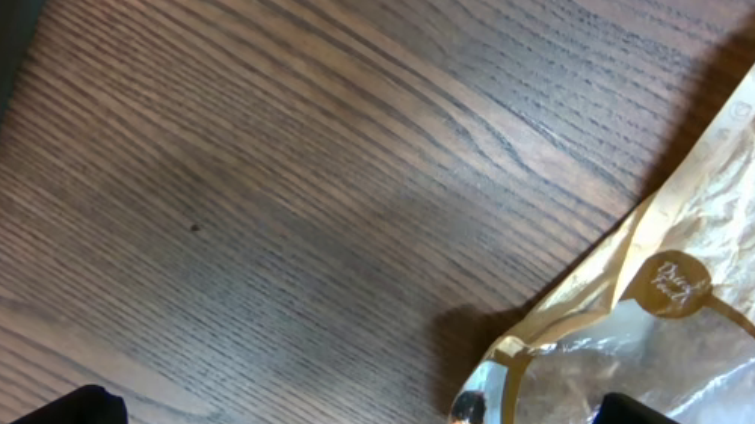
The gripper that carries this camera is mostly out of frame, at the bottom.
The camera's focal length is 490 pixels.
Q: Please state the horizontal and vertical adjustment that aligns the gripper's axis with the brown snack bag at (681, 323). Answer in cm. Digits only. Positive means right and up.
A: (10.8, -2.2)
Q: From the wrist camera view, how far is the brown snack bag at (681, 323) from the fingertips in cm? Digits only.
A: 12.7
